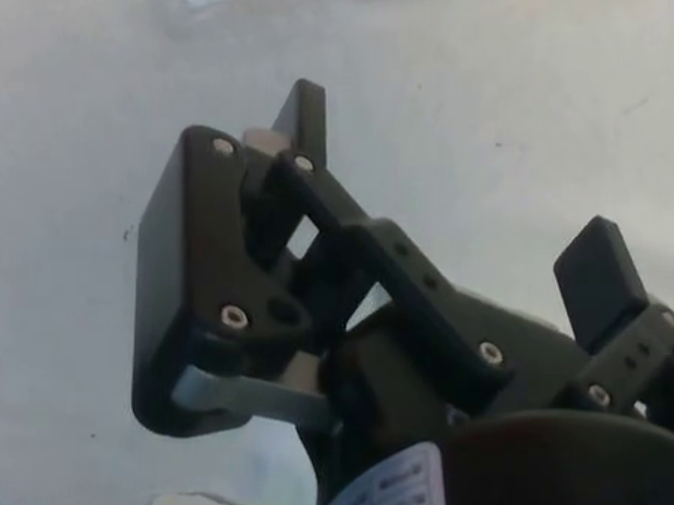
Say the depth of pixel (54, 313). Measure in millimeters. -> 594
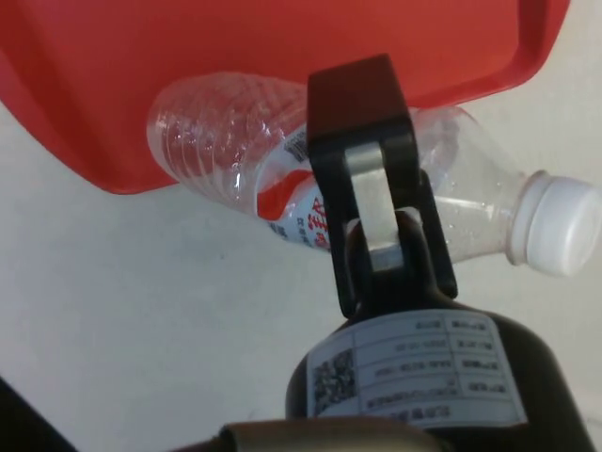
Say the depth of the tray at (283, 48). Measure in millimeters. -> 406
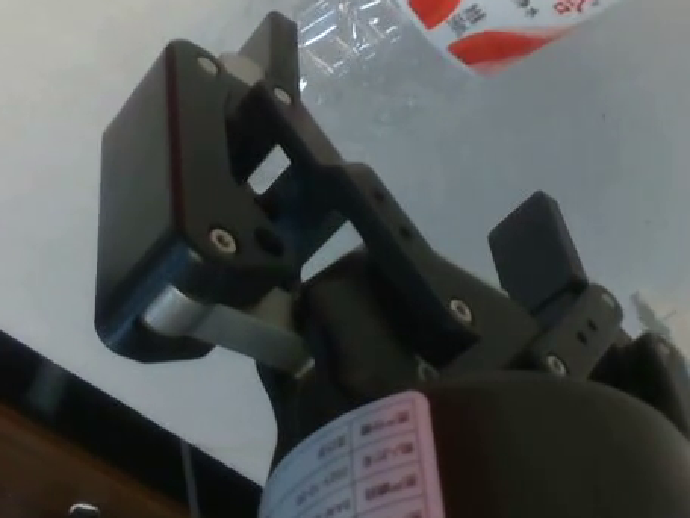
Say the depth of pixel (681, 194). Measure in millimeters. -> 391
